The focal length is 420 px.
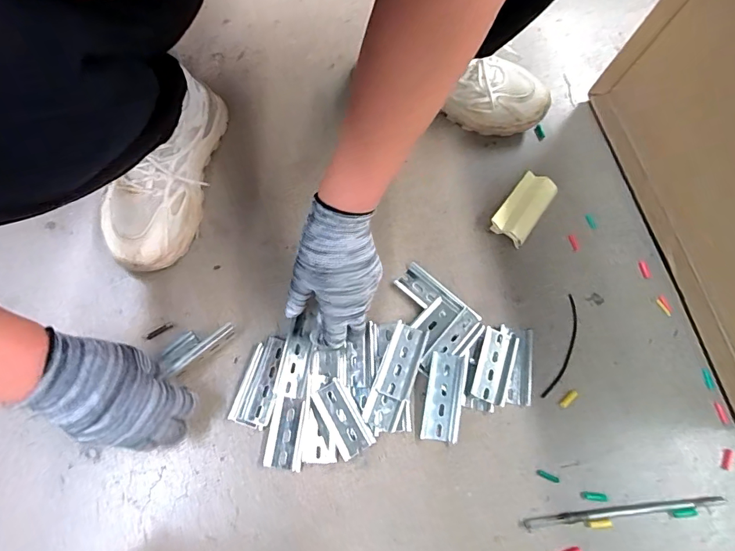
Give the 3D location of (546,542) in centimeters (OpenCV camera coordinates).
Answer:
(16.5, 24.8, 41.7)

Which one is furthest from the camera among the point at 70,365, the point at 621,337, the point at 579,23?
the point at 579,23

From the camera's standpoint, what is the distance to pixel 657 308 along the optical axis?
1.653 feet

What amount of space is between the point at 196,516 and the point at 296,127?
458 millimetres

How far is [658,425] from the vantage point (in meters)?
0.460

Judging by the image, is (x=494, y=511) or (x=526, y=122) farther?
(x=526, y=122)

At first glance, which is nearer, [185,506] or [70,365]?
[70,365]

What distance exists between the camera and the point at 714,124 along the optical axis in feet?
1.456

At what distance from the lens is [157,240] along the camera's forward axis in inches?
17.44

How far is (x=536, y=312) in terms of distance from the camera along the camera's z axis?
0.493m

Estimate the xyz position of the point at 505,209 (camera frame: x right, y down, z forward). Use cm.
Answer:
(16.3, -8.0, 51.4)

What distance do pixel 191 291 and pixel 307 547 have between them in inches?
11.06

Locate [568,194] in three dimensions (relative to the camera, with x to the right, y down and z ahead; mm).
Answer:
(255, -105, 555)

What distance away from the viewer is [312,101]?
1.874 ft

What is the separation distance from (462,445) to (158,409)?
28.9 cm

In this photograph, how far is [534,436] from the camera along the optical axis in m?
0.446

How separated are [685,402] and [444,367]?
256mm

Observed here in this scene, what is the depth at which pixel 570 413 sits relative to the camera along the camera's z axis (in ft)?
1.508

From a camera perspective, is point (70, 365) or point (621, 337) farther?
point (621, 337)

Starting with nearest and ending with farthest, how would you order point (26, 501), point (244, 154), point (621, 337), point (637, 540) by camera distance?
1. point (26, 501)
2. point (637, 540)
3. point (621, 337)
4. point (244, 154)

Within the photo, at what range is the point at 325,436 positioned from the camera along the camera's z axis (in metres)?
0.426

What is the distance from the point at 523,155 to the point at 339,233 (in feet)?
1.066

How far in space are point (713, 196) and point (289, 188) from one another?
46.1 cm
